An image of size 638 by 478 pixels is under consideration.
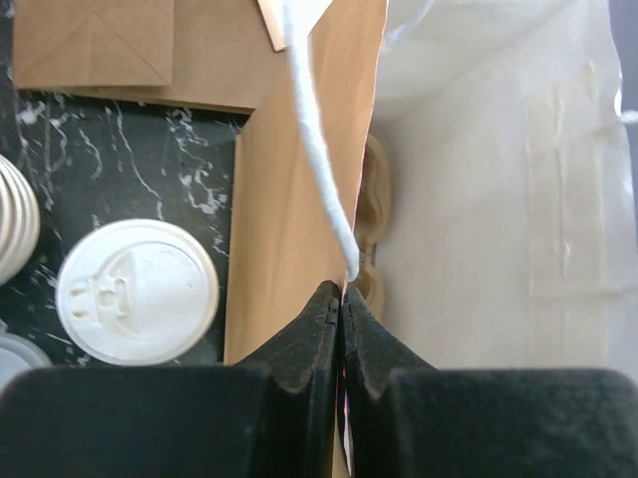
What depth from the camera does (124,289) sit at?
10.09 inches

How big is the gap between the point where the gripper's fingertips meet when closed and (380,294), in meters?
0.206

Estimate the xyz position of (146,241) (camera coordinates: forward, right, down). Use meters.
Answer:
(0.259, -0.101, 0.002)

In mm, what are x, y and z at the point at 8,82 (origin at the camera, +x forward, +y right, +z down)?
(347, -239, -121)

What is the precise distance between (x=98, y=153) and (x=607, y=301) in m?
0.372

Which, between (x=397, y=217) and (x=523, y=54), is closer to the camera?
(x=523, y=54)

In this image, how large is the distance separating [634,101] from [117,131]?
0.641 metres

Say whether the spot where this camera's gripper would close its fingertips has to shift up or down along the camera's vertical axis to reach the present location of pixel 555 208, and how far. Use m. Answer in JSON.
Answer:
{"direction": "up", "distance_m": 0.034}

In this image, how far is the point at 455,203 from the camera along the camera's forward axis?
27.7 cm

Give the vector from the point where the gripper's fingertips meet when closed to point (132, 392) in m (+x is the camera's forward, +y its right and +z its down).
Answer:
(-0.116, -0.021, -0.007)

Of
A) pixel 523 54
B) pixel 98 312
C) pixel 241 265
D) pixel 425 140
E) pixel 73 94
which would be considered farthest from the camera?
pixel 73 94

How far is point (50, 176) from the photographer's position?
1.155 ft

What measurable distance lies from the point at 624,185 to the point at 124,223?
26.4cm

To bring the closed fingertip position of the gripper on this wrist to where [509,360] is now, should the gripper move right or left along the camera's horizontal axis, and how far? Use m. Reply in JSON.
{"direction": "right", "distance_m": 0.097}

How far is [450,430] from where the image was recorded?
0.030m

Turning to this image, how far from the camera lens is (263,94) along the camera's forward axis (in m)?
0.369

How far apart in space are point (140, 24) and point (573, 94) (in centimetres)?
30.4

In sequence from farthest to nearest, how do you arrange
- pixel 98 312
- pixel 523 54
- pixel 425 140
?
1. pixel 425 140
2. pixel 98 312
3. pixel 523 54

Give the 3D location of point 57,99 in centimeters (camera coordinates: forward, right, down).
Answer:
(35.7, -20.9, -11.2)

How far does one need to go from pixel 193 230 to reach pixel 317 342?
0.311 meters

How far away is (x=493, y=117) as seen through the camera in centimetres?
24.4

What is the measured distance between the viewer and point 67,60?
328 millimetres

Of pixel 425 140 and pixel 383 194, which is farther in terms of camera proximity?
pixel 383 194

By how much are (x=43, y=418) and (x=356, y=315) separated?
85 millimetres

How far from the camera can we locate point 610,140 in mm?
187

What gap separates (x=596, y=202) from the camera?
190mm

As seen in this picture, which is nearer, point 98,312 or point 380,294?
point 98,312
